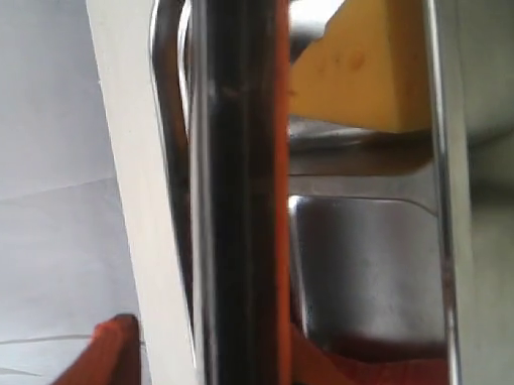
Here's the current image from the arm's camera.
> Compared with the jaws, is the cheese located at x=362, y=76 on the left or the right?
I'd say right.
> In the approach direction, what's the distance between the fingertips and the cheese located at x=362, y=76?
Something like 5 centimeters.
